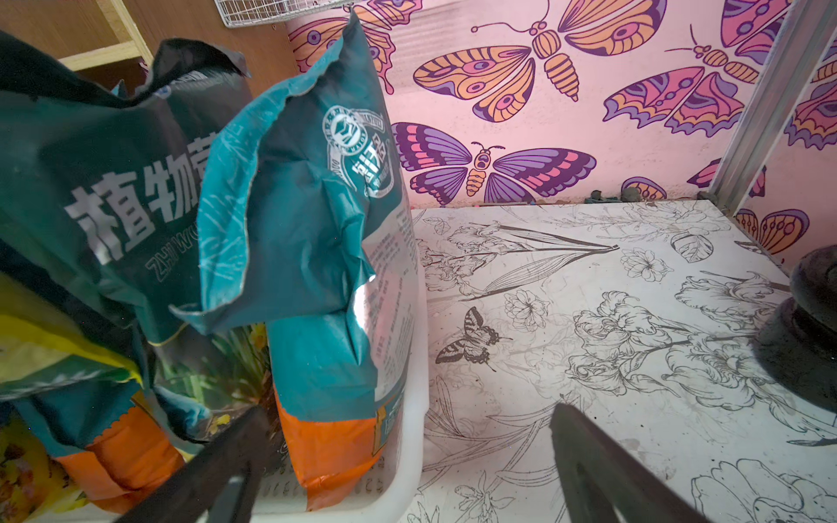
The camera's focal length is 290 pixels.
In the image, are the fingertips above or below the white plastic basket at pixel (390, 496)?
The fingertips appear above the white plastic basket at pixel (390, 496) in the image.
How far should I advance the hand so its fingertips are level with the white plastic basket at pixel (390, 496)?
It's 29 millimeters.
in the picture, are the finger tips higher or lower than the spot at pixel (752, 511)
In the picture, the finger tips appear higher than the spot at pixel (752, 511).
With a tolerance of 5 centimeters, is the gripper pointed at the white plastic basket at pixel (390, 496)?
No
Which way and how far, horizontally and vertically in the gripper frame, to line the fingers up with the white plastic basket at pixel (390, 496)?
Move 12 millimeters left and 98 millimeters down.
